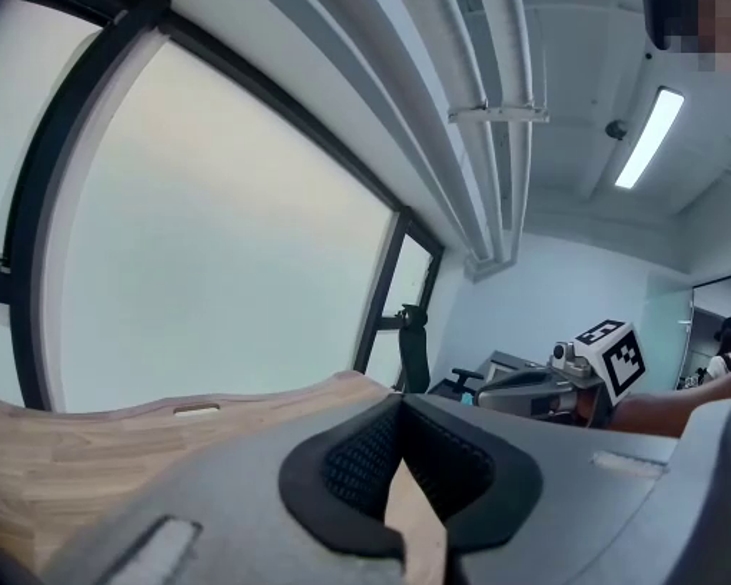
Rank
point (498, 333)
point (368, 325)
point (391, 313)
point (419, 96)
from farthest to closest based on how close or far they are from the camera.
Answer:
point (498, 333) → point (391, 313) → point (368, 325) → point (419, 96)

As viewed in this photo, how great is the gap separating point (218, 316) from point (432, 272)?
1.91m

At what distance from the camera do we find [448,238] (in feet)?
6.12

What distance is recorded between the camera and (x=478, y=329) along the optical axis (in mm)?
2669

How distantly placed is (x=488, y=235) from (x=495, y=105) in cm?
157.5

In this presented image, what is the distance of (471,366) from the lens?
262.6 cm

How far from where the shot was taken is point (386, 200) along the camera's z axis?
1.36 m

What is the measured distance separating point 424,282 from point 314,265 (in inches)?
53.18

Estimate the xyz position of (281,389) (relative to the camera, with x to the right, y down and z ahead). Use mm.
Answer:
(-469, 526, 1107)

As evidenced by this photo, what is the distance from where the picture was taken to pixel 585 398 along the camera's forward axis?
14.5 centimetres

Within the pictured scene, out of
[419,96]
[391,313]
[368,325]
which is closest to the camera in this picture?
[419,96]

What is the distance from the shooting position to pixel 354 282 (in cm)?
137.9

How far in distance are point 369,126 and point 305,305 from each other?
2.912ft

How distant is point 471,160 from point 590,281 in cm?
248.9

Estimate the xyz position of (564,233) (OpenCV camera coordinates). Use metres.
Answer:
(2.655, -0.813, 2.140)

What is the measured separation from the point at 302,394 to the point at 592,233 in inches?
142.32

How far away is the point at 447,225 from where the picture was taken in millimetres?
1571

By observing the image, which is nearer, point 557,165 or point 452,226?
point 452,226

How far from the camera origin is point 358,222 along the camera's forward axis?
1.27m

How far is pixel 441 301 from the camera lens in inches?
84.60

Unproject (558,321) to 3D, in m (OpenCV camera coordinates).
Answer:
(2.413, 0.372, 2.075)

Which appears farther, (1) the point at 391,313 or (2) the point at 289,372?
(1) the point at 391,313

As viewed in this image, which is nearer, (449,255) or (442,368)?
(449,255)
